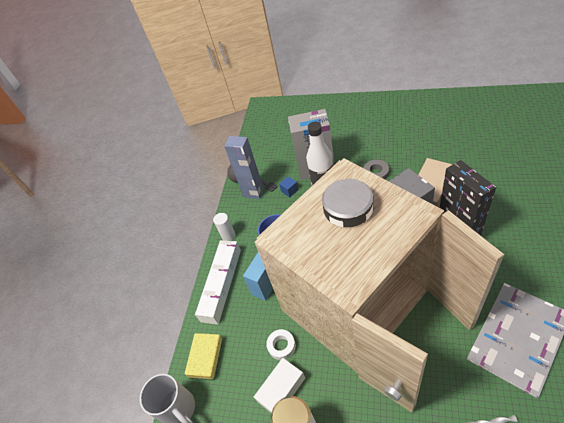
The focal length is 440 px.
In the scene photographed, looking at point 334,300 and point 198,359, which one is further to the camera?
point 198,359

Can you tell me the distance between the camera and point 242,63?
2.189 metres

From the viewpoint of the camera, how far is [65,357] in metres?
1.667

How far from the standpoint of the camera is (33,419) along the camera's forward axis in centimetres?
154.2

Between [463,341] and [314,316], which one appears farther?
[463,341]

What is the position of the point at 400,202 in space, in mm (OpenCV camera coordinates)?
(202, -15, 743)

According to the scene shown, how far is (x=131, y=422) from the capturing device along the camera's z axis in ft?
4.839

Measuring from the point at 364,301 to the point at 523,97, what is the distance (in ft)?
3.013

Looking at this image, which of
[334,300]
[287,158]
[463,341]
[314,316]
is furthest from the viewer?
[287,158]

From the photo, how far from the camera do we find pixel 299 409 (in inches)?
27.93

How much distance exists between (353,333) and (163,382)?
0.405 m

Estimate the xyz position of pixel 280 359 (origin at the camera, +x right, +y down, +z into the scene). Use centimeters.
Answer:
(-0.4, 29.9, 88.5)

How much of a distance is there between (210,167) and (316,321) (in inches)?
58.59

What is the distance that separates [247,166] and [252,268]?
269 mm

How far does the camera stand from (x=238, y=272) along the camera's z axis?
1035 mm

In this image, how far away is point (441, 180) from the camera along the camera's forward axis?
1.020 metres

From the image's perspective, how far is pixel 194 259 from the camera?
1.842 metres

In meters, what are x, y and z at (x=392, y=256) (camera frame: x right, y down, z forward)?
(0.172, 0.070, 0.683)

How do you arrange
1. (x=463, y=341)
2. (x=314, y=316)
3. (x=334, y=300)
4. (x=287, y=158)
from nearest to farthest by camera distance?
1. (x=334, y=300)
2. (x=314, y=316)
3. (x=463, y=341)
4. (x=287, y=158)

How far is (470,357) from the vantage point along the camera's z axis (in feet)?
2.685

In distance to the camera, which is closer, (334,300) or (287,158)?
(334,300)

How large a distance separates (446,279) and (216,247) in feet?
1.792

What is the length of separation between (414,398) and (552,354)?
0.291 m
